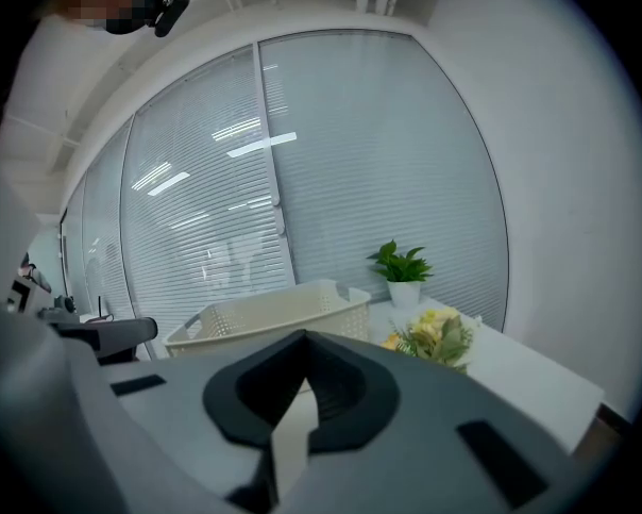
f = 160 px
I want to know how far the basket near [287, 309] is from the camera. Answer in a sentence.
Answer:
The basket near [287, 309] appears at a camera distance of 44 centimetres.
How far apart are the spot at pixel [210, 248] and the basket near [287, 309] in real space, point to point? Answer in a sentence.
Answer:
The spot at pixel [210, 248] and the basket near [287, 309] are 43 centimetres apart.
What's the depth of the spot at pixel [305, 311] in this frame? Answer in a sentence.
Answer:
The spot at pixel [305, 311] lies at roughly 46 centimetres from the camera.
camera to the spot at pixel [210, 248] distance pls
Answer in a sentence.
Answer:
The distance from the camera to the spot at pixel [210, 248] is 58 centimetres.
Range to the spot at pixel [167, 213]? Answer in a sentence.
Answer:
The spot at pixel [167, 213] lies at roughly 57 centimetres from the camera.
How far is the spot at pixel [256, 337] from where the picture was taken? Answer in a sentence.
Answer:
The spot at pixel [256, 337] appears at a camera distance of 20 centimetres.
